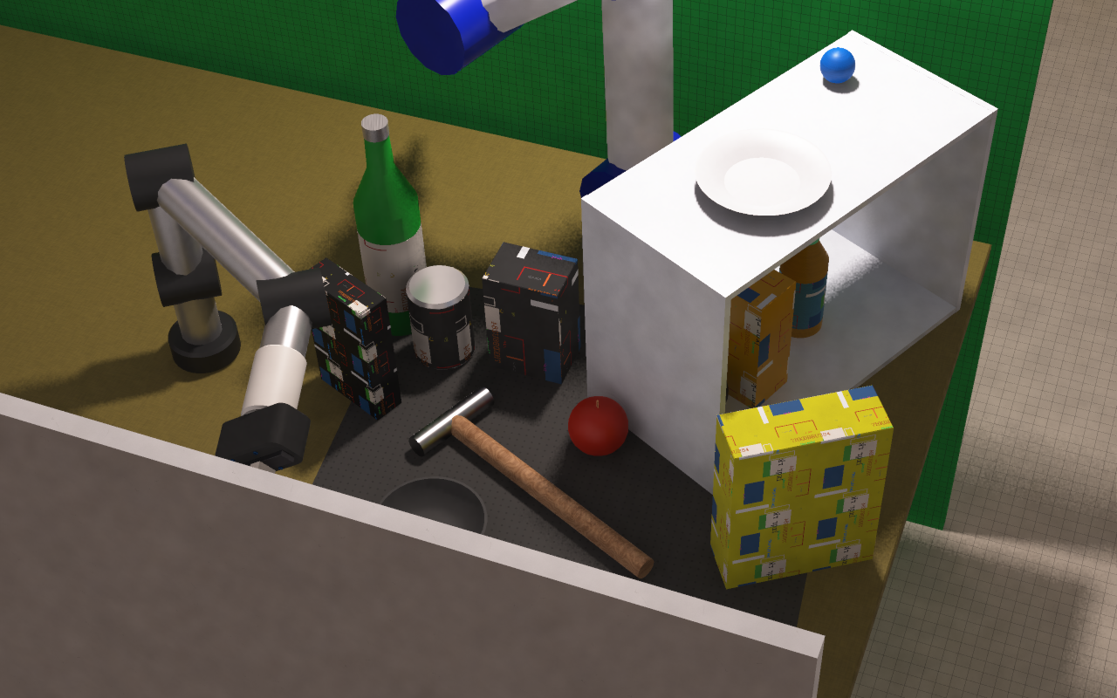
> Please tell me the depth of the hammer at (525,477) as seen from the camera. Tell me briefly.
It's roughly 187 cm from the lens.
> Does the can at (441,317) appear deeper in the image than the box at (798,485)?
yep
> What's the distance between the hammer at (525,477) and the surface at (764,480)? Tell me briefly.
It comes to 32 cm.
